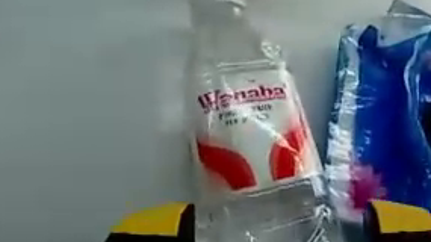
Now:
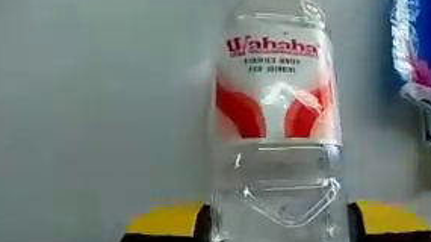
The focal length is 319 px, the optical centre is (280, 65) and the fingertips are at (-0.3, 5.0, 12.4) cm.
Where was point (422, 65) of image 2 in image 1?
[366, 172]
